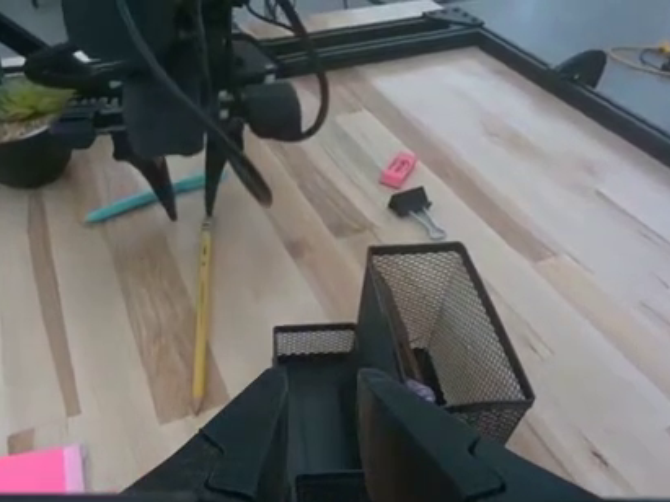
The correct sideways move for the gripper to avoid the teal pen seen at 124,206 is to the right.
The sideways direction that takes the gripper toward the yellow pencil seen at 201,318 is left.
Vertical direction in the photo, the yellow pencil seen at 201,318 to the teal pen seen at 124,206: up.
